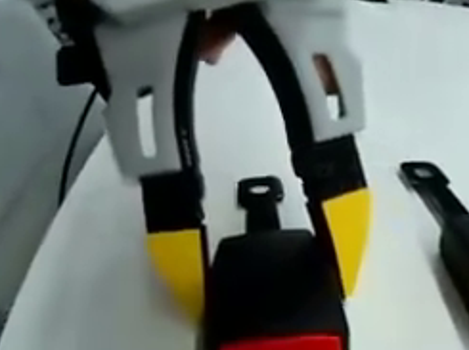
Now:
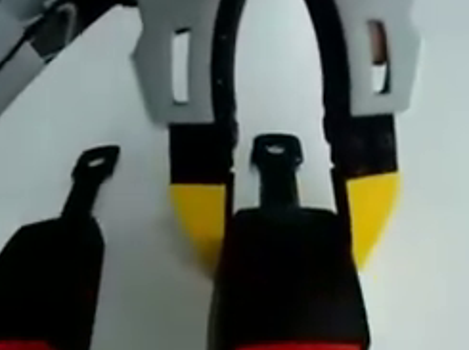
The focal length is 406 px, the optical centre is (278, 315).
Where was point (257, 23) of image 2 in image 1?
hidden
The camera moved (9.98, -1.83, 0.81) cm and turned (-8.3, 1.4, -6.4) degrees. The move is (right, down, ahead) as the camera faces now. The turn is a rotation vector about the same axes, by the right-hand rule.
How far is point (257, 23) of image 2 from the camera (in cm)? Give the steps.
Same point in image 1: hidden, so can't triangulate
Estimated depth ≈ 37.4 cm
